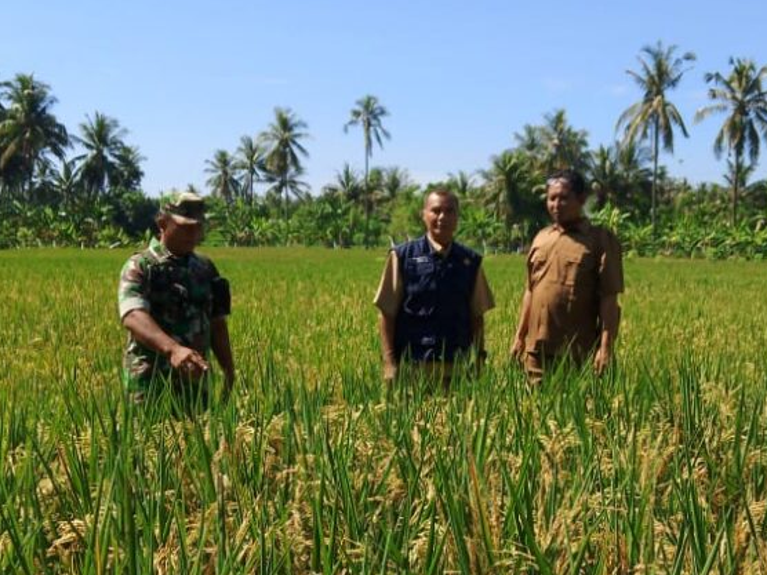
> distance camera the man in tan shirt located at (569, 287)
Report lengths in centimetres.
454.3 cm
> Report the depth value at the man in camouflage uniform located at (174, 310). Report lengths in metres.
3.984 m
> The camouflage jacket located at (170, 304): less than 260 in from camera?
Yep
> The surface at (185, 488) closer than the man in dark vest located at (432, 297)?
Yep
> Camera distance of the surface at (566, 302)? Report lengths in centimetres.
457.8 cm
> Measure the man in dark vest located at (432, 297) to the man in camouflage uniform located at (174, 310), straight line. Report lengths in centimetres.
120.4 cm
